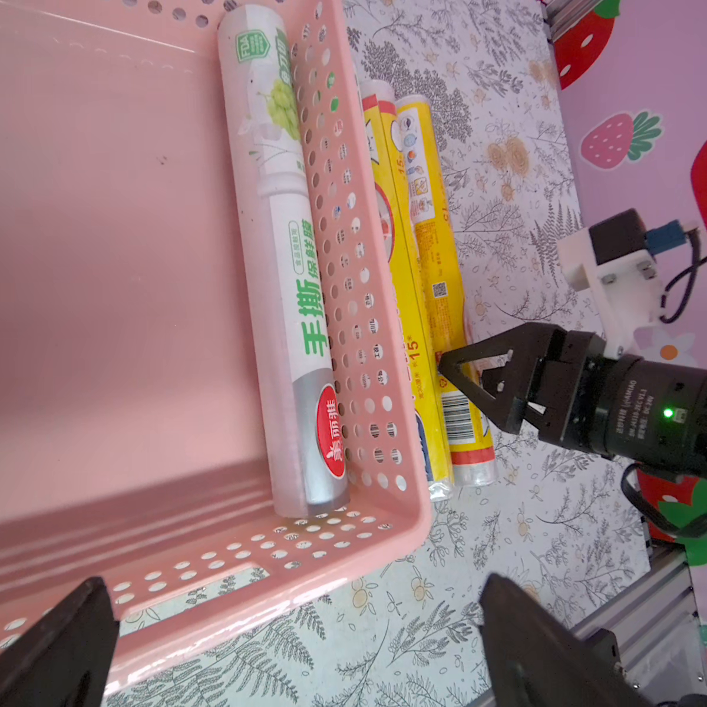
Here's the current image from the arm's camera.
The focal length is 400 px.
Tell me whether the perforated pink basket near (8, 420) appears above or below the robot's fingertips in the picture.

above

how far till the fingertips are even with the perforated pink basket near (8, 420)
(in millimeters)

108 millimeters

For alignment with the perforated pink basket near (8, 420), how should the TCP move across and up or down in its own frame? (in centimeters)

15.3 centimeters to the left; 2.9 centimeters down

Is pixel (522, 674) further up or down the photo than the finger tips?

down

